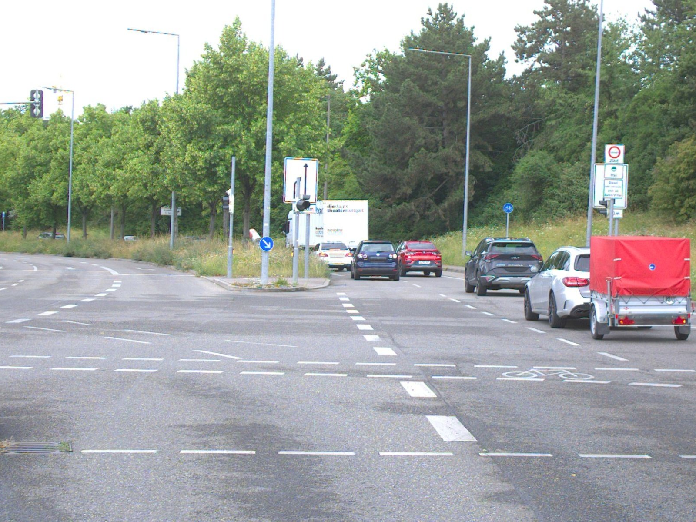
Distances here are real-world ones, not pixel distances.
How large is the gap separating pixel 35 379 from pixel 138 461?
5593 millimetres

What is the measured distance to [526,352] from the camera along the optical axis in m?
20.6

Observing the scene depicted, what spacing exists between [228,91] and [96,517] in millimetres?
55682

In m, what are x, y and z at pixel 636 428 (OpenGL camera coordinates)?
(2.31, -1.33, -11.95)

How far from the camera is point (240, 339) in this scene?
2238 centimetres

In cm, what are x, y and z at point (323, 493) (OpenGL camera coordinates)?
(-15, -137, -886)

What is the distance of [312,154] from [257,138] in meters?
2.35

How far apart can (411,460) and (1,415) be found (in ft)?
10.4

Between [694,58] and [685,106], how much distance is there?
122 inches

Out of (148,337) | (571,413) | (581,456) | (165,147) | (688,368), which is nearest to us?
(581,456)

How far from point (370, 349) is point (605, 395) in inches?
260

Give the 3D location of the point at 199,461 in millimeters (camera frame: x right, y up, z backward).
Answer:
(-996, -1331, -9964)

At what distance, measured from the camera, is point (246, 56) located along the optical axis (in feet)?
205

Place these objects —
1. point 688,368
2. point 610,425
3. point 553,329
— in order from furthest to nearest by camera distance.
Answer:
point 553,329, point 688,368, point 610,425

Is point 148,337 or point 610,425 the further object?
point 148,337

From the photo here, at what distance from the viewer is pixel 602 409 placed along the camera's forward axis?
13.4 meters

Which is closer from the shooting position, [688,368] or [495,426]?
[495,426]

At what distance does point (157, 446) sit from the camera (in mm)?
10557

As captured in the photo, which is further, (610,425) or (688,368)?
(688,368)

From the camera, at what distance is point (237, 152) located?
60852 mm

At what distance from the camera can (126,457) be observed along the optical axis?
10.1 meters

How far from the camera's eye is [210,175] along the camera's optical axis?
6156cm

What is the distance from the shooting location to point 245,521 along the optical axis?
7921mm
